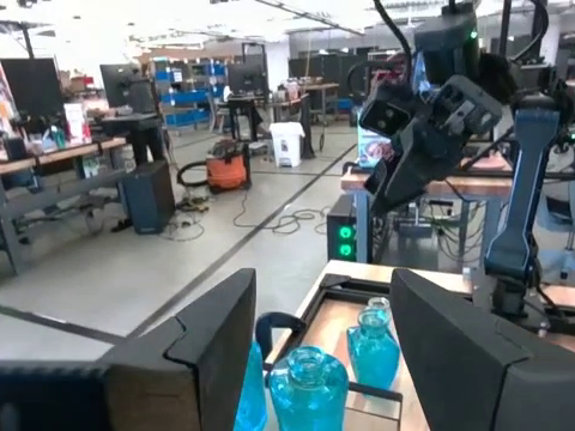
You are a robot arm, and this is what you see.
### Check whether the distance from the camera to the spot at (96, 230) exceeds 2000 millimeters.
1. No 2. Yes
2

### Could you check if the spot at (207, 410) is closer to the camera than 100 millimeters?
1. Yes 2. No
1

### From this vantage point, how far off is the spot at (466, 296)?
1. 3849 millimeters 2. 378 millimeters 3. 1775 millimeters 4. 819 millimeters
4

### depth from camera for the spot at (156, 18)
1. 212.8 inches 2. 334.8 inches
1

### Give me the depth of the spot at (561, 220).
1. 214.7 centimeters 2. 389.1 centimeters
1

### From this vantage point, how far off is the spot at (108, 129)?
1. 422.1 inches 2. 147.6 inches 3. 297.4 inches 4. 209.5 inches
2

